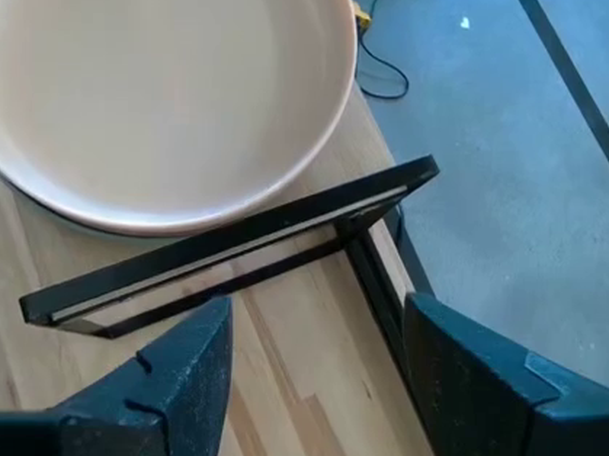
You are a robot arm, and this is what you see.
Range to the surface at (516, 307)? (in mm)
Maybe 1396 mm.
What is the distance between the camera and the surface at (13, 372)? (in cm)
Maybe 33.1 cm.
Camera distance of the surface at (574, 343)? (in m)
Depth: 1.409 m.
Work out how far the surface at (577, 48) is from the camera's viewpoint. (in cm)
The surface at (577, 48) sits about 169.7 cm away.
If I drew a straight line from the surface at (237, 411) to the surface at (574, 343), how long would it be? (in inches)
roughly 53.4 in
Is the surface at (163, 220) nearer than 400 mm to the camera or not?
Yes.
